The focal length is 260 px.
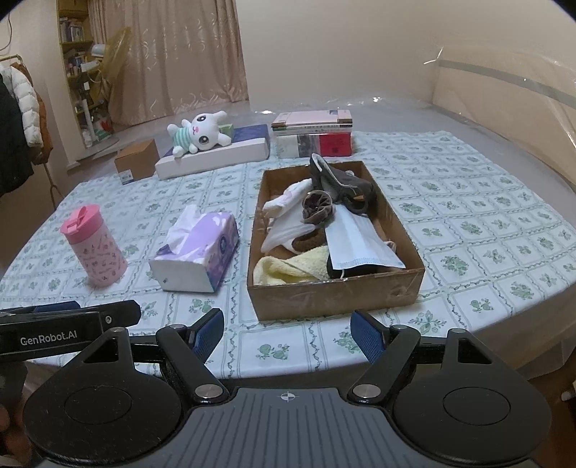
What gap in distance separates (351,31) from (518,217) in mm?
1416

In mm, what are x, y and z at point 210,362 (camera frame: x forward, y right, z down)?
(296, -92, 137)

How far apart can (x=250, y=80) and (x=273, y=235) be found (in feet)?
4.45

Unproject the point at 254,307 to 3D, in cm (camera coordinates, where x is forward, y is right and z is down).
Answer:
(32.5, -4.1, 7.3)

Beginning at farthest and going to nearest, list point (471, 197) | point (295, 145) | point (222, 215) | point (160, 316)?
point (295, 145) → point (471, 197) → point (222, 215) → point (160, 316)

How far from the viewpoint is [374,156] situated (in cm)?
72.1

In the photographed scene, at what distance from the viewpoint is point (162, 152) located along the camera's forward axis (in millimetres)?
1024

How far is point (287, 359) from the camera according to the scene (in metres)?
0.29

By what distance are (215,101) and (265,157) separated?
172.9 centimetres

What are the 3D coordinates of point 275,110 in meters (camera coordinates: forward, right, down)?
(1.366, -0.068, -0.773)

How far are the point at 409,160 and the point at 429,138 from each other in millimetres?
309

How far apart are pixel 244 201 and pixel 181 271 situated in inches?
10.71

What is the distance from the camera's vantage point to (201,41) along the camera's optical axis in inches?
65.80

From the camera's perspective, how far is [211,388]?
0.188 feet

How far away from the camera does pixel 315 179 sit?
48.5 centimetres

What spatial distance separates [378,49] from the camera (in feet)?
4.06

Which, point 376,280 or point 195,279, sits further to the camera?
point 195,279

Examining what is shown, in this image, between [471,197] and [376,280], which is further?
[471,197]

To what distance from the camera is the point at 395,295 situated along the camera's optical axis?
12.27 inches

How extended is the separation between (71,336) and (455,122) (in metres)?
1.57

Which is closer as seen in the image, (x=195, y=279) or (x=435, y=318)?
(x=435, y=318)

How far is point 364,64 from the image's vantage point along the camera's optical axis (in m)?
1.31

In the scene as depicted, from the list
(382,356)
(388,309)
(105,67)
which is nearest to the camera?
(382,356)
